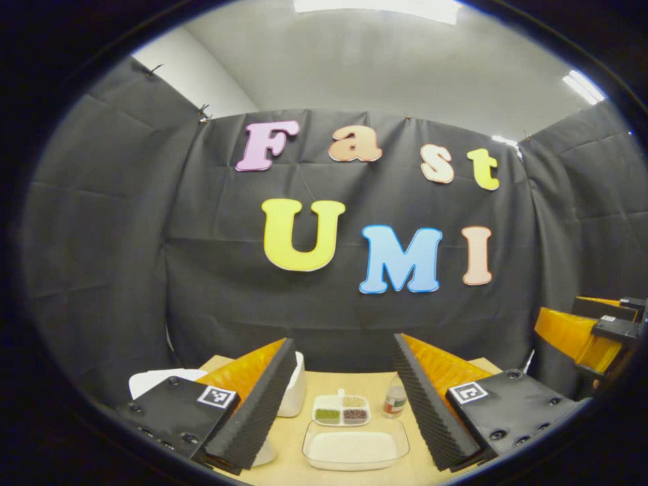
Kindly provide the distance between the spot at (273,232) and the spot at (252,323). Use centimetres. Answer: Approximately 46.7 cm.
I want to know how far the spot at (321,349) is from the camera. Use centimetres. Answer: Approximately 85.0 cm.
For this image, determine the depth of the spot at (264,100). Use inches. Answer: Approximately 82.2 in.
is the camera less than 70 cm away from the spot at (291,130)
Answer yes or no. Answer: No.
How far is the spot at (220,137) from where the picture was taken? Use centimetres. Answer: Approximately 96.6 cm.
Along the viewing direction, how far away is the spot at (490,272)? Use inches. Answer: Approximately 30.0 in.
